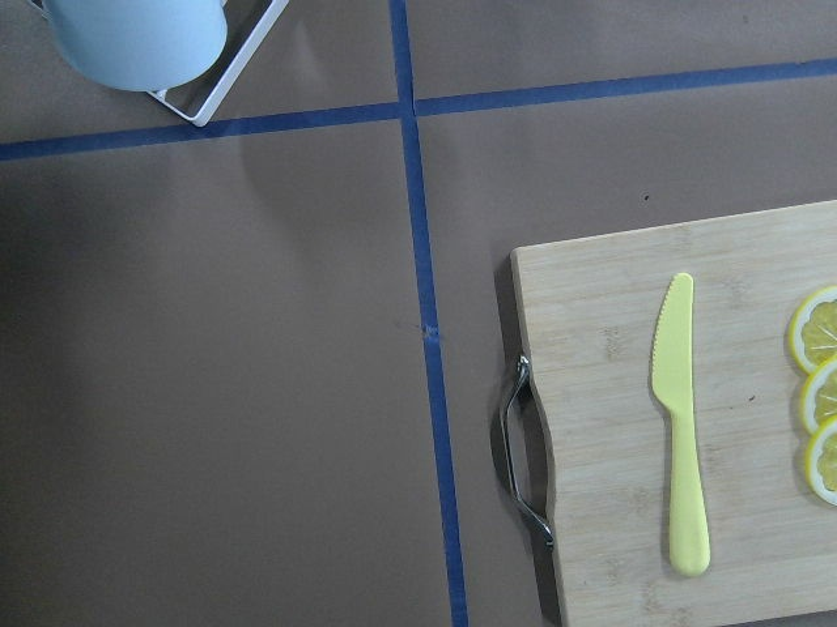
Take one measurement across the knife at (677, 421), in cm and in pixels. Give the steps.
Physical size ≈ 17.0 cm
Endpoints: (669, 287), (687, 575)
Apparent size = √((687 - 669)² + (575 - 287)²) = 289 px
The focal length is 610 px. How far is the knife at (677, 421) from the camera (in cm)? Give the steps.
Distance from the camera = focal length × physical size / apparent size = 610 × 17.0 / 289 = 35.9 cm
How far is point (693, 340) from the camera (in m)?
0.354
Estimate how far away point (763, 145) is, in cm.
36.3
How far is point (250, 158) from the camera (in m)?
0.364
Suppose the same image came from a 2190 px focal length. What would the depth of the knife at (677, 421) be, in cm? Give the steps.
Distance from the camera = focal length × physical size / apparent size = 2190 × 17.0 / 289 = 128.8 cm
